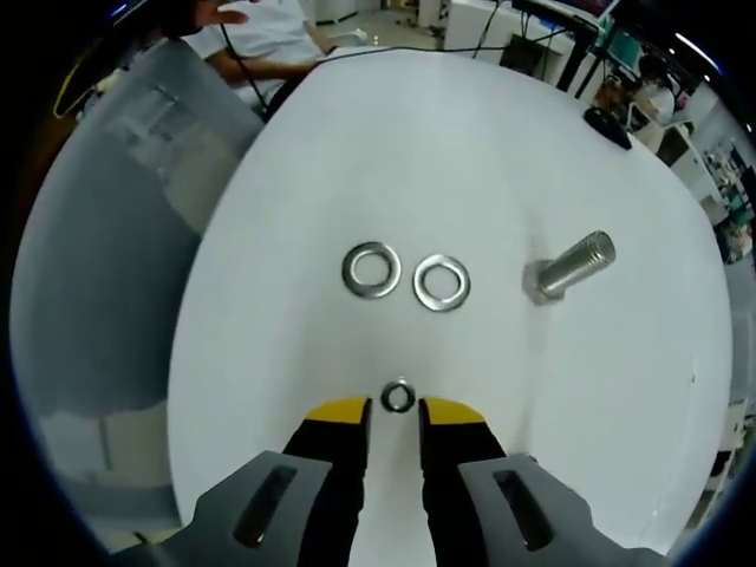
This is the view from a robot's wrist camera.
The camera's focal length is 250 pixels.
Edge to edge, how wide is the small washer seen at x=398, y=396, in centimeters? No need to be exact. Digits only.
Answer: 2
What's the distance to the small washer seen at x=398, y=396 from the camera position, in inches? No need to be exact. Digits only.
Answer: 5
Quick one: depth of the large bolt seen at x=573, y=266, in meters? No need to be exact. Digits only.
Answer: 0.11
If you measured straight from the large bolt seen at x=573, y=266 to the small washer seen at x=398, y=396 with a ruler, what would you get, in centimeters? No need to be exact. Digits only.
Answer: 12
